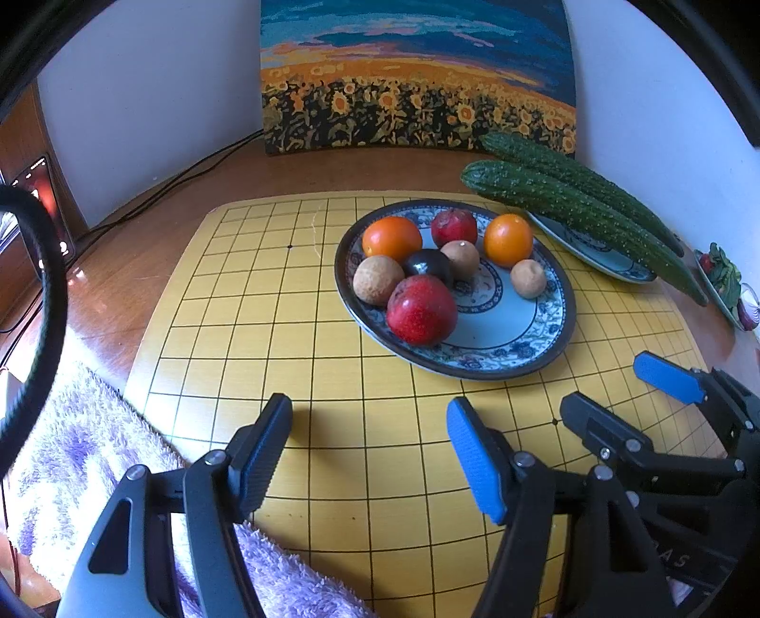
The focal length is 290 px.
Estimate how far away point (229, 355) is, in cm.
14.0
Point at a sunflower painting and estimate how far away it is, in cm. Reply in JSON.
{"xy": [418, 86], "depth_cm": 28.5}
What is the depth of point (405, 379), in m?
0.134
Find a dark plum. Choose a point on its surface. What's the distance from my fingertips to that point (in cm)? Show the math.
Where the fingertips would meet: pixel (367, 400), depth ≈ 13.1 cm
Dark plum: pixel (430, 266), depth ≈ 13.8 cm
Ahead = object depth - fingertip depth = 13.8 - 13.1 = 0.7 cm
Right of the fingertips ≈ 3.0 cm
Down from the fingertips ≈ -6.3 cm
Distance = √(ahead² + right² + down²) = √(0.7² + 3.0² + (-6.3)²) = 7.0 cm
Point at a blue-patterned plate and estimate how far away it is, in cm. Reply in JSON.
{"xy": [504, 333], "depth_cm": 14.5}
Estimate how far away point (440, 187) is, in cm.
25.8
